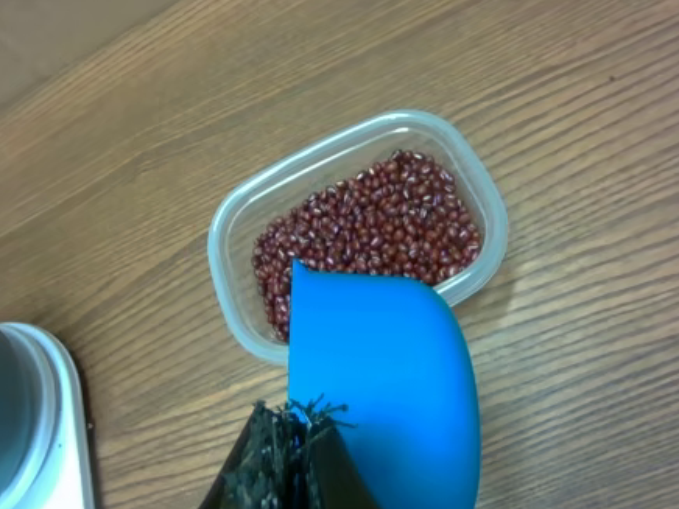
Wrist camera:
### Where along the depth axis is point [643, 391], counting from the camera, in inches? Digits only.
11.0

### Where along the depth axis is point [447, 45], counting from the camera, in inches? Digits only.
15.1

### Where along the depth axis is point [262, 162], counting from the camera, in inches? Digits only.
15.4

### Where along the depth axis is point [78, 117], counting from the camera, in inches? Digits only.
18.3

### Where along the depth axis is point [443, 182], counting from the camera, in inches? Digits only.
11.7

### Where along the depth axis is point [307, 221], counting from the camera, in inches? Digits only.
12.5

